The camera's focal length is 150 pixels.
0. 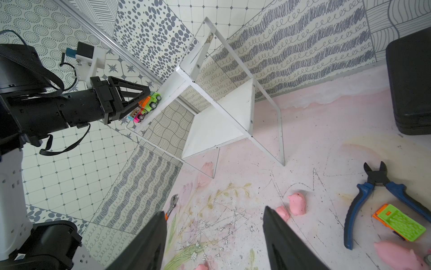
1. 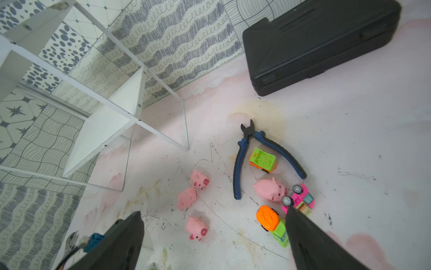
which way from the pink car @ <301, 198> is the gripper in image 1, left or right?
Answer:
left
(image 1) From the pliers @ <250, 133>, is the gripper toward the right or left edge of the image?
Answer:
left
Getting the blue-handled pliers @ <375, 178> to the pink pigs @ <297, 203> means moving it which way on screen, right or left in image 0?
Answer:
left
